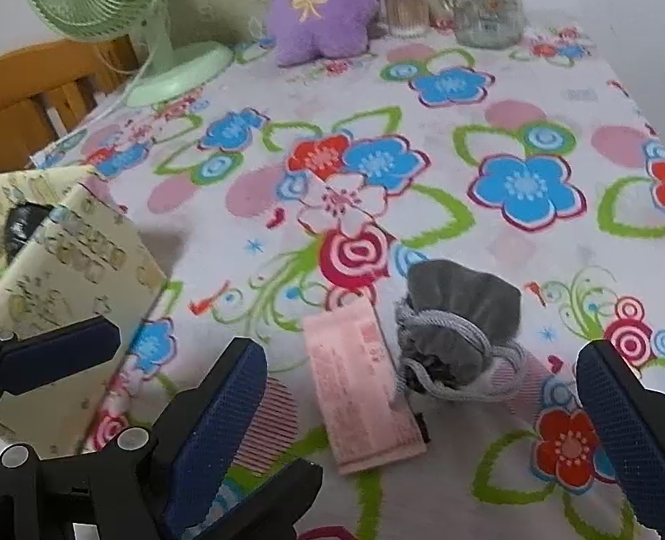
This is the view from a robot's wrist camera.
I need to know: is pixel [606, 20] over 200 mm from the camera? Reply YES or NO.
YES
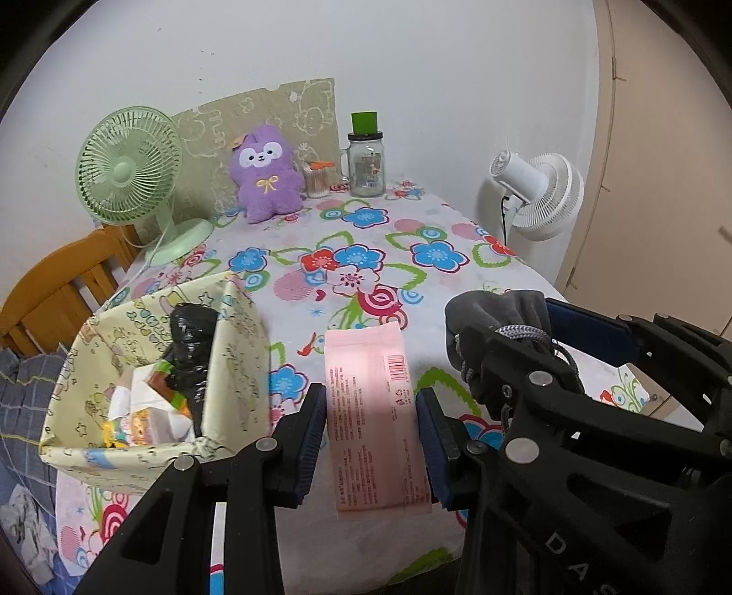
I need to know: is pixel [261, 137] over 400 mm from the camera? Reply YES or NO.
YES
